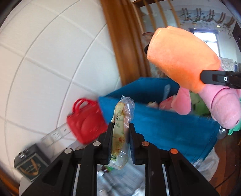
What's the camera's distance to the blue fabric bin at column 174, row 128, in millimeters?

236 millimeters.

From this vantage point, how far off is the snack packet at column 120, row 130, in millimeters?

107 millimeters.

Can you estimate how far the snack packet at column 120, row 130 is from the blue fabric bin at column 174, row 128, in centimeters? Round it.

21 centimeters.

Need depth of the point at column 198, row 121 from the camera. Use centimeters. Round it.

18 centimeters.

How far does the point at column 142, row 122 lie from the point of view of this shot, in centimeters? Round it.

32 centimeters.

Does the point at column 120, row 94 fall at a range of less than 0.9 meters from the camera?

Yes.

